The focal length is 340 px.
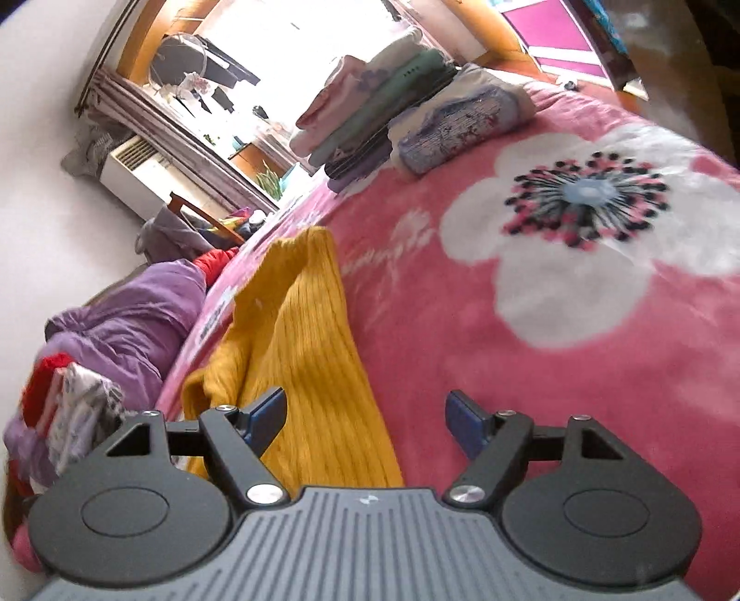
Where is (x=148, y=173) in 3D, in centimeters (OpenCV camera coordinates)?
(-146.6, -93.7, 182.9)

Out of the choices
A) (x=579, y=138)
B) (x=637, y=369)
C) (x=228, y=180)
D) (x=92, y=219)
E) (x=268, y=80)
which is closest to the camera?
(x=637, y=369)

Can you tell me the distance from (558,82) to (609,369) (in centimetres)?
196.2

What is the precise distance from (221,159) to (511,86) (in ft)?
7.774

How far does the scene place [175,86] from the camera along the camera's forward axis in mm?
2004

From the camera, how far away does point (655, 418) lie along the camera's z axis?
8.5cm

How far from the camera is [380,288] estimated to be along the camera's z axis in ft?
0.887

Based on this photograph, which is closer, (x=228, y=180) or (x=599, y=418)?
(x=599, y=418)

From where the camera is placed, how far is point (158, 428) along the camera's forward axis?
0.228 ft

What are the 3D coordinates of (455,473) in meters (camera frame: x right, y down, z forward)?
(0.037, 0.068, 0.132)

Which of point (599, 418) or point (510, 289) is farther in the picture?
point (510, 289)

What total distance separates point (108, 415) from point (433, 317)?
0.698 meters

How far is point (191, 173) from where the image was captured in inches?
82.09

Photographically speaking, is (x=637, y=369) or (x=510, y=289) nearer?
(x=637, y=369)

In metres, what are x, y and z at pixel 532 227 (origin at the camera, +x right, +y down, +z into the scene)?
(0.101, -0.053, 0.189)

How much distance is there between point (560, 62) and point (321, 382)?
6.514 ft

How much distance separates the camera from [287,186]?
9.176 feet

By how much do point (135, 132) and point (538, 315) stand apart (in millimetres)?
2760

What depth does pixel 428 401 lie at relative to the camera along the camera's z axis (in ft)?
0.551

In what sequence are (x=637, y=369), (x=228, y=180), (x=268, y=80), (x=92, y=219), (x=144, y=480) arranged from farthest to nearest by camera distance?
1. (x=268, y=80)
2. (x=228, y=180)
3. (x=92, y=219)
4. (x=637, y=369)
5. (x=144, y=480)

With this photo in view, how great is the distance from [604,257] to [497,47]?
10.305ft

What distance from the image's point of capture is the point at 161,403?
0.736m

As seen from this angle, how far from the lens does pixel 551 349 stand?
5.32 inches
